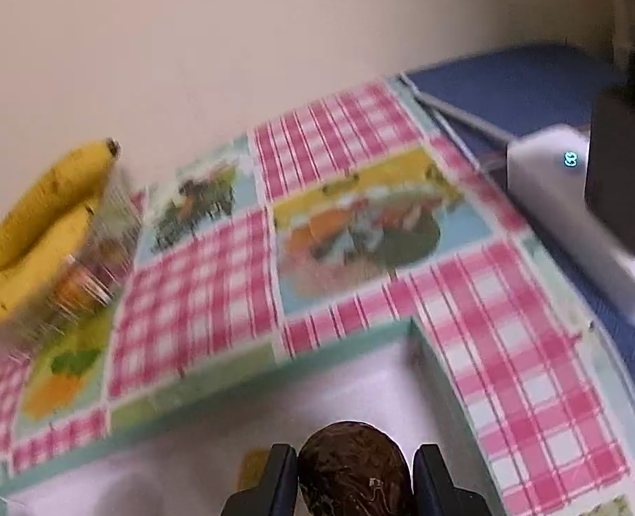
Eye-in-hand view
Need depth of pixel [357, 274] from the camera. Use cm.
That's 21.5 centimeters.

Need depth of pixel [105, 203] from the camera. Use cm.
That's 30.7 centimeters.

Need depth of pixel [553, 194] from the camera. Use cm.
That's 18.6 centimeters.

Need depth of pixel [105, 448] from the camera. Use cm.
That's 18.4 centimeters.

Need depth of pixel [266, 501] from the camera. Use cm.
That's 8.2 centimeters.

Need depth of pixel [129, 131] from the camera. Use cm.
That's 37.6 centimeters.

How far back from the lens is pixel [58, 198]? Use cm.
The camera is 28.6 centimeters from pixel [58, 198].

Determine the distance from pixel [357, 274] to pixel [105, 203]. Use cm.
About 21.5 centimeters apart.

